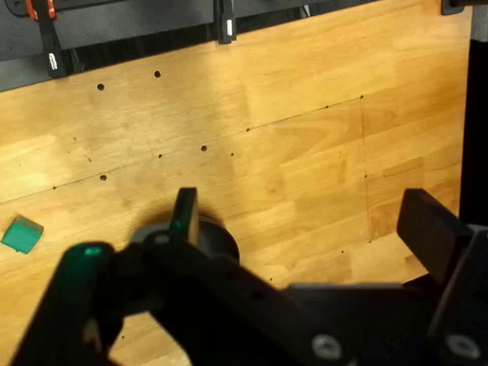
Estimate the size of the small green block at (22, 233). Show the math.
Physical span ≈ 4.8 cm
Edges: (14, 249), (30, 221)
Span in pixels = √((30 − 14)² + (249 − 221)²) = 32 px
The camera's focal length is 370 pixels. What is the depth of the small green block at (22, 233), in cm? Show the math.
Distance = focal length × physical span / span in pixels = 370 × 4.8 / 32 = 55.5 cm
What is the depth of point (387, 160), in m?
0.70
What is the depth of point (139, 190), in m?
0.58
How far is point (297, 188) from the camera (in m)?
0.66
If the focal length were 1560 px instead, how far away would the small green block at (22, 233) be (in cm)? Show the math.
Distance = focal length × physical span / span in pixels = 1560 × 4.8 / 32 = 234.0 cm
